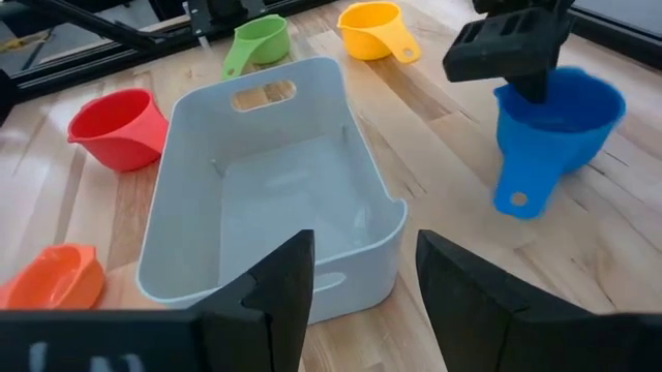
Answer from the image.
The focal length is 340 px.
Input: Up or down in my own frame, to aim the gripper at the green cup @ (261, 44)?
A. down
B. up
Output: B
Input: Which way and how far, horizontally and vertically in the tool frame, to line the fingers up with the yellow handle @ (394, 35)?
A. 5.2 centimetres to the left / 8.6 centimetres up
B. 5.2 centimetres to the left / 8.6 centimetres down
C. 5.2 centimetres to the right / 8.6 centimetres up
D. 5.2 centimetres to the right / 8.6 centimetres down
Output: C
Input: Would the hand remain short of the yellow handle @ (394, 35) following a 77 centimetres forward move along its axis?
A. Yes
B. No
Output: B
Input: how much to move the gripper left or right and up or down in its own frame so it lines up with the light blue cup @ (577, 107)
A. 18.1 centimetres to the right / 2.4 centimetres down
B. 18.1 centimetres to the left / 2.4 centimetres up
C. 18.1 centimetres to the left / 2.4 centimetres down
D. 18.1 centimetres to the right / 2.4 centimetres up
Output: D
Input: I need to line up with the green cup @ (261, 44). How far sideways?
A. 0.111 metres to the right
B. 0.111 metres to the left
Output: B
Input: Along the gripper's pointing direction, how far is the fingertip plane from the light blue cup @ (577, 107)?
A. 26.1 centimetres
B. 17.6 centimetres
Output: B
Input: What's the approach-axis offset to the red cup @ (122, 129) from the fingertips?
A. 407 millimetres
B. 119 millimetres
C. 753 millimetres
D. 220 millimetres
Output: D
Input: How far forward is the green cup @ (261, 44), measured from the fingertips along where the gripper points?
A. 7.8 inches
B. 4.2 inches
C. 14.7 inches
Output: C
